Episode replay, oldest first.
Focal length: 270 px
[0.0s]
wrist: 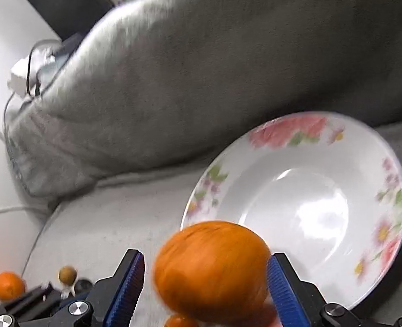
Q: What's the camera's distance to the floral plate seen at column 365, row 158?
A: 0.176 m.
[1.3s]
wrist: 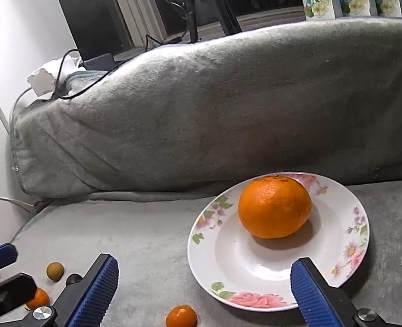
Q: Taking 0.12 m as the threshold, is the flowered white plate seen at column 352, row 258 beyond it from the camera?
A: Yes.
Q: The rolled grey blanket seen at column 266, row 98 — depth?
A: 0.273 m.
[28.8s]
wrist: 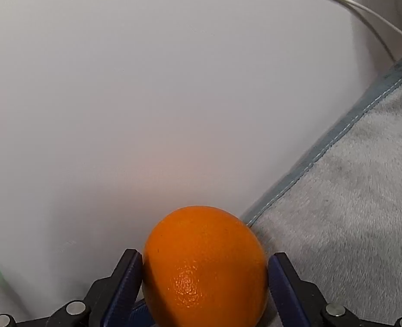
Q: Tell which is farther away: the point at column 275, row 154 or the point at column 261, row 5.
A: The point at column 275, row 154.
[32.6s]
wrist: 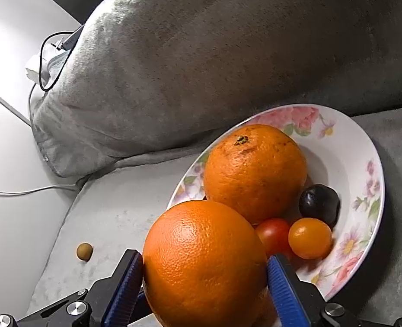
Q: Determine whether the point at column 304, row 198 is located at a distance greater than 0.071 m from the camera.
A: Yes.
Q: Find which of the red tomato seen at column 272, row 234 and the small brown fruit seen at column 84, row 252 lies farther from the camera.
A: The small brown fruit.
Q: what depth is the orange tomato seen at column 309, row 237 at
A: 0.131 m.
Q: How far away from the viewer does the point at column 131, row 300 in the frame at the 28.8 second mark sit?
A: 0.093 m.
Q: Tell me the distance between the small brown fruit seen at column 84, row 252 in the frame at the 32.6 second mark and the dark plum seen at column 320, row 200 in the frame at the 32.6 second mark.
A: 0.344 m.
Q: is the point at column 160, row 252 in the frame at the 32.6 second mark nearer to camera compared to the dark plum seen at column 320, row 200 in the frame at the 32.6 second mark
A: Yes.
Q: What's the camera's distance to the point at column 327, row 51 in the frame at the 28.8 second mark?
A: 0.131 m.
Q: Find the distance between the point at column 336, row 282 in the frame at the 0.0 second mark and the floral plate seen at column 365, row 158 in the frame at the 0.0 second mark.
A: 0.096 m.
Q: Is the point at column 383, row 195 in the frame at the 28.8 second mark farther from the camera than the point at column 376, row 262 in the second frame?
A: No.
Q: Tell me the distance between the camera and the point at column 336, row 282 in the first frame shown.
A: 0.134 m.
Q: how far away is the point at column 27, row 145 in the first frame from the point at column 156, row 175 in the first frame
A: 0.287 m.
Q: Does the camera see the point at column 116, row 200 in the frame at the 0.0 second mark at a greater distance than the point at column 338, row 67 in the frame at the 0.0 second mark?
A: Yes.
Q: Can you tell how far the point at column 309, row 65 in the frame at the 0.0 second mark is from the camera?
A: 0.196 m.
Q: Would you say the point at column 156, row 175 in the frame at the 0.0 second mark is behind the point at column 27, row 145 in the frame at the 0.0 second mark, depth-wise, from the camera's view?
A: No.
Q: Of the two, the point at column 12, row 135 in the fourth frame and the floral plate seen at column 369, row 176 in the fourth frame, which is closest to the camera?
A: The floral plate seen at column 369, row 176 in the fourth frame.
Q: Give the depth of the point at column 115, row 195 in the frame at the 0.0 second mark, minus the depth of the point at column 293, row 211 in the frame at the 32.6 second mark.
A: 0.226 m.
